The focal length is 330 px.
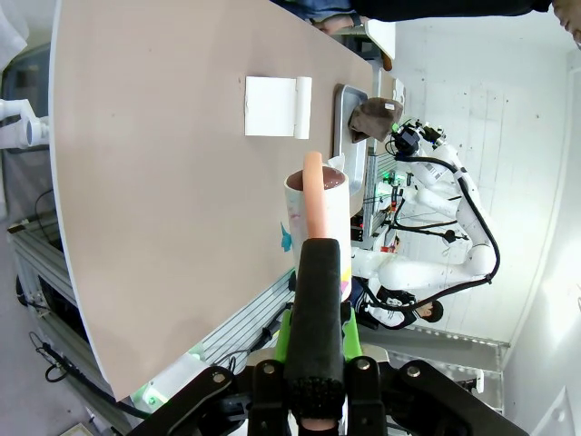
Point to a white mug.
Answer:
(318, 208)

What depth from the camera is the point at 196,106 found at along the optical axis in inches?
17.10

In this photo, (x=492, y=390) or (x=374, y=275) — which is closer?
(x=374, y=275)

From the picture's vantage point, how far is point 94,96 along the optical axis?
11.48 inches

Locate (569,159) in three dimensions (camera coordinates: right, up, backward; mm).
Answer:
(3165, 722, -2737)

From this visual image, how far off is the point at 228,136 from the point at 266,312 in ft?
2.250

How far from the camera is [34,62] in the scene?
0.729 m

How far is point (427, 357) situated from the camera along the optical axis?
11.789 ft

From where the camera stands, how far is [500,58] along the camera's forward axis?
2.799 m

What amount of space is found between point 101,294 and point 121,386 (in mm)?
148

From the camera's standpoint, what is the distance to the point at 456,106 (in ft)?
10.608

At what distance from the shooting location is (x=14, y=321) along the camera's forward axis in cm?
81.0

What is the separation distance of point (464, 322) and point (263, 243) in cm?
417.8

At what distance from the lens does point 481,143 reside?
3.216 metres

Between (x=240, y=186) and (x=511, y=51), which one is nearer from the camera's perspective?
(x=240, y=186)

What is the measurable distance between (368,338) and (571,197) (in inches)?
117.90

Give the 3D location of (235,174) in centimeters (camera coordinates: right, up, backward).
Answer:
(-9.4, 8.1, -54.9)

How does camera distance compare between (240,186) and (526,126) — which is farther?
(526,126)
